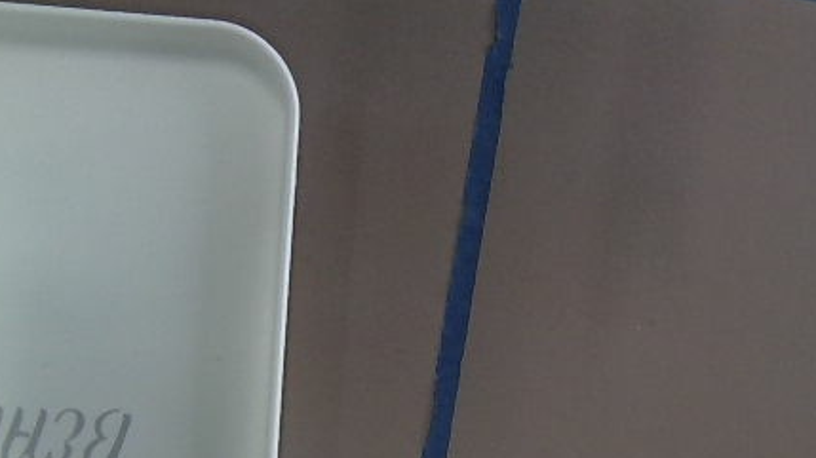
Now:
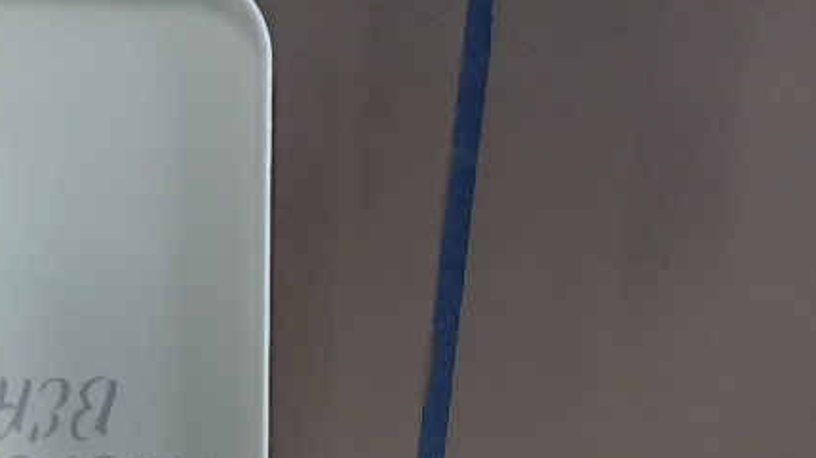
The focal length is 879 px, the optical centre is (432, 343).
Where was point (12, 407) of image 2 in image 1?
[26, 436]
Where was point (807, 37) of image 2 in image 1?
[788, 125]
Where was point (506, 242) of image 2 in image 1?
[508, 298]
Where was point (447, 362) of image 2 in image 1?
[448, 408]
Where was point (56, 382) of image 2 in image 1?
[71, 413]
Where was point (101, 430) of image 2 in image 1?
out of view
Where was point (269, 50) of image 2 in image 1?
[296, 109]
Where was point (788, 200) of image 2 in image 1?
[766, 272]
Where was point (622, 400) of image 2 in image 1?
[608, 450]
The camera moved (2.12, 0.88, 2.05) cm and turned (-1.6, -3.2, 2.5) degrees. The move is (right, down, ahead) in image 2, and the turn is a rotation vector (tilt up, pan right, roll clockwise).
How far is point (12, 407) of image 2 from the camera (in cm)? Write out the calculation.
Match in image 1: (26, 436)
Lens distortion: small
Corrected for the turn = (26, 436) rotated by (1.6, 3.2, -2.5) degrees = (89, 425)
Shift in x = 89 - 12 = 77 px
Pixels from centre = 89 - 432 = -343 px
Depth = (focal length · move right - pixels from centre · move ahead) / shift = (879 · 2.12 - (-343) · 2.05) / 77 = (1863.48 - (-703.15)) / 77 = 2566.63 / 77 = 33.3 cm
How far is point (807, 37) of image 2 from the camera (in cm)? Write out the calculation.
Match in image 1: (788, 125)
Lens distortion: small
Corrected for the turn = (788, 125) rotated by (1.6, 3.2, -2.5) degrees = (839, 76)
Shift in y = 76 - 37 = 39 px
Pixels from centre = 76 - 343 = -267 px
Depth = (focal length · move down - pixels from centre · move ahead) / shift = (879 · 0.88 - (-267) · 2.05) / 39 = (773.52 - (-547.35)) / 39 = 1320.87 / 39 = 33.9 cm
